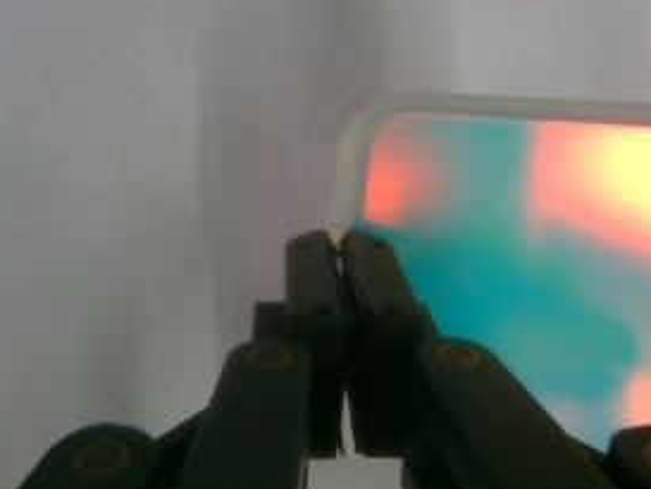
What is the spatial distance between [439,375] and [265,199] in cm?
8.2

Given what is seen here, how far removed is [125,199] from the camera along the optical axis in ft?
0.400

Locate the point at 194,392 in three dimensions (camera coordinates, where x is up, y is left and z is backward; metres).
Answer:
(-0.039, 0.034, -0.133)

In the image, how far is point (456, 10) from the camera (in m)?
0.169

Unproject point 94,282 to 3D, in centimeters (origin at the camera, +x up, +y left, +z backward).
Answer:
(-0.9, 5.5, -12.0)

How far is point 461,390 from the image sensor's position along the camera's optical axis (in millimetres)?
67

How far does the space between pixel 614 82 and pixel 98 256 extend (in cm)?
20.0

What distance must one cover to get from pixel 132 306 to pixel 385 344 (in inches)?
2.83

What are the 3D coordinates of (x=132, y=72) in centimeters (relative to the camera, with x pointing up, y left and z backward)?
(4.1, 4.7, -12.1)

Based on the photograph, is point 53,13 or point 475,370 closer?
point 475,370

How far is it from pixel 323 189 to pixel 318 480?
0.085m

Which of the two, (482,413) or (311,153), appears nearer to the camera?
(482,413)

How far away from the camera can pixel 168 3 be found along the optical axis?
124mm

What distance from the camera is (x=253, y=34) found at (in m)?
0.136

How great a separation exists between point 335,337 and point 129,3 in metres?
0.095

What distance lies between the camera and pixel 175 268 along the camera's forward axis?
0.423 feet

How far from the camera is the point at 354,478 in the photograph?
159 millimetres

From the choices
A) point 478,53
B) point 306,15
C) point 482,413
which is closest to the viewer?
point 482,413

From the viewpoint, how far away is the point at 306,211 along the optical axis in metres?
0.143

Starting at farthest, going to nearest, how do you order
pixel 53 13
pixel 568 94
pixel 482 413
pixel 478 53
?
pixel 568 94 > pixel 478 53 > pixel 53 13 > pixel 482 413

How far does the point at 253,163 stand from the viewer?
138mm

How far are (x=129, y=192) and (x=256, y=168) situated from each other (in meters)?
0.034
